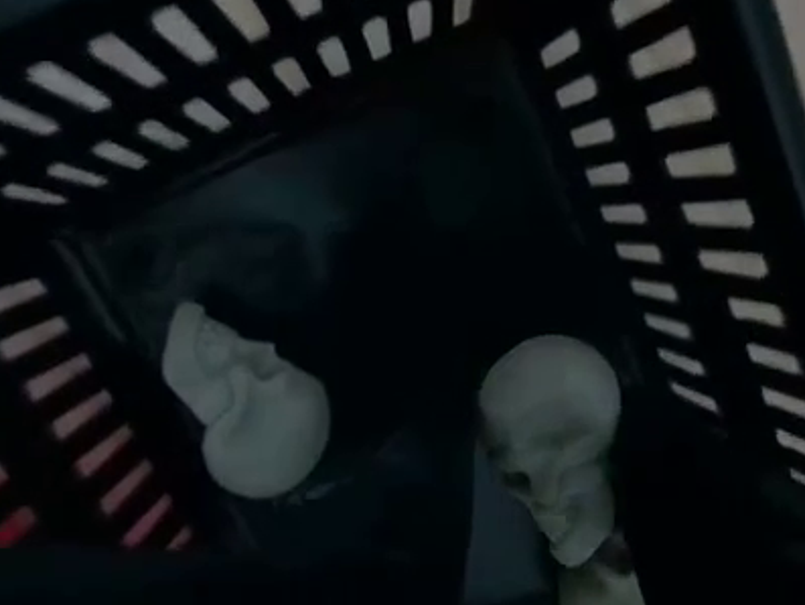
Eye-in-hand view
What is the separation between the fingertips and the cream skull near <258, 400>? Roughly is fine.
4 centimetres
